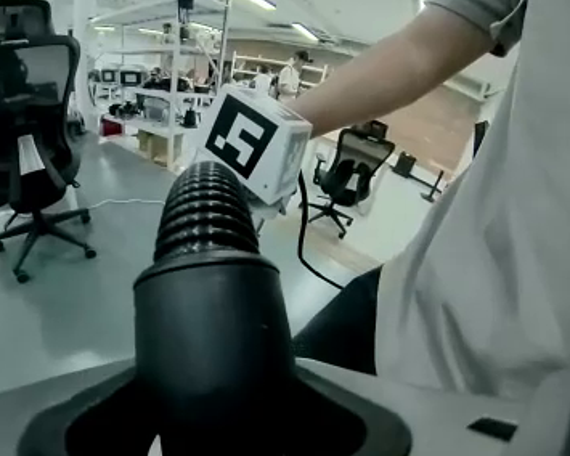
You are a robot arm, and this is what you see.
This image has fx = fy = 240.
For the spot at pixel 358,235 and the spot at pixel 57,228, how much farther from the camera is the first? Roughly is fine. Tell me briefly.
73 in.
I'd like to know the distance between the spot at pixel 358,235 and the spot at pixel 55,98. Roughly is fine. Tell me briefly.
Around 111 in.
Is it the spot at pixel 12,323 or the spot at pixel 2,268 that's closer to the camera? Tell me briefly.
The spot at pixel 12,323 is in front.
is the spot at pixel 55,98 behind the spot at pixel 121,154 depth-wise
No.
How far does the spot at pixel 34,297 lie from the point of view of this shot? Roughly is fine. Tell me briefly.
About 28 in from the camera.
